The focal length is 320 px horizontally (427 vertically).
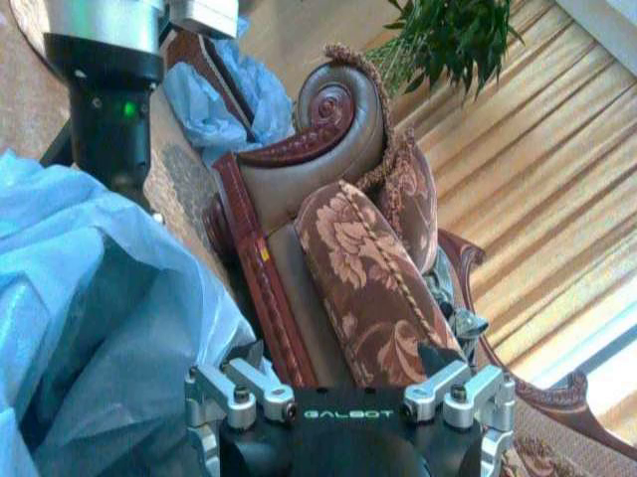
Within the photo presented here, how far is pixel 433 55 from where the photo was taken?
1888 mm

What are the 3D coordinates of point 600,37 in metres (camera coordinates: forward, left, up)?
(2.322, -2.013, 1.125)

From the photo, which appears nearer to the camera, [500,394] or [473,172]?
[500,394]

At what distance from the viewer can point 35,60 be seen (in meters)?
0.600

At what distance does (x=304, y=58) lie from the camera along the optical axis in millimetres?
2572

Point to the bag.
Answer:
[90, 328]

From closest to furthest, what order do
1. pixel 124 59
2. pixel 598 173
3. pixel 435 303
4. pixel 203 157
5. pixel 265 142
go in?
pixel 124 59 → pixel 435 303 → pixel 203 157 → pixel 265 142 → pixel 598 173

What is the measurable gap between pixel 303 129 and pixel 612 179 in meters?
2.223

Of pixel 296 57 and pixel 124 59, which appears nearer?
pixel 124 59

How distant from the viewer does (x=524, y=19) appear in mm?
2575

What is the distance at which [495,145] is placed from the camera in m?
2.339

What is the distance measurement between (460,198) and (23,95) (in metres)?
2.301

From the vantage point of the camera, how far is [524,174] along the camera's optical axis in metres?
2.228

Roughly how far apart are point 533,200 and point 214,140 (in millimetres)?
2063

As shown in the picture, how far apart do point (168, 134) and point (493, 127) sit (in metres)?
2.242

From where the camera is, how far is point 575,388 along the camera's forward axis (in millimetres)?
1423

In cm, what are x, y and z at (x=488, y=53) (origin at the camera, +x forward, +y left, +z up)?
(187.9, -97.3, 84.2)

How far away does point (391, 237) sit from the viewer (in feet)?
2.556
